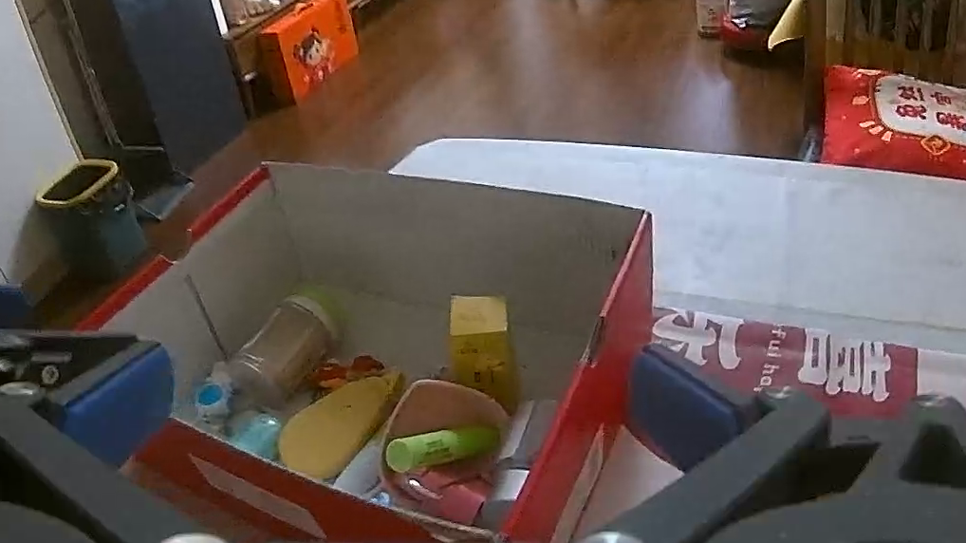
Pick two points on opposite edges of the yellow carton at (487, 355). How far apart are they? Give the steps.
Real size ~ 3.4 cm
Endpoints: (450, 355), (512, 355)
Apparent size = 512 - 450 = 62 px
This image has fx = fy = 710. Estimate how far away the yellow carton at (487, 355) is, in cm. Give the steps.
Distance from the camera = focal length * real size / apparent size = 710 * 3.4 / 62 = 38.9 cm
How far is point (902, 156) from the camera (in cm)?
82.6
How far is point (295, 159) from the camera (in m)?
2.33
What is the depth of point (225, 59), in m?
2.47
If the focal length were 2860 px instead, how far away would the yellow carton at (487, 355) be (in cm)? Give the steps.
Distance from the camera = focal length * real size / apparent size = 2860 * 3.4 / 62 = 156.8 cm
